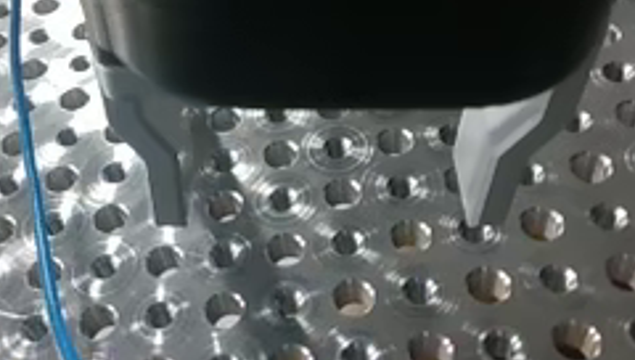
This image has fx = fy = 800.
[request] Can you tell how far the point at (199, 324) is from the camera? In millimeters, please.
[reply] Looks like 173 mm.
[request] Please tell me the depth of the point at (93, 244) as seen from the camera. In millimeters, please.
[reply] Approximately 189 mm.
[request] Please tell me the depth of the point at (451, 321) as seen from the camera. In millimeters, please.
[reply] 168 mm, roughly.
[request] Quick one: depth of the point at (141, 176)? In millimeters, please.
[reply] The camera is 200 mm from the point at (141, 176).
[request] Camera-to-point at (276, 266) range? In millimeters, please.
[reply] Approximately 181 mm.
[request] Could you estimate how far the point at (88, 321) is from the camera? In millimeters, please.
[reply] Close to 177 mm.
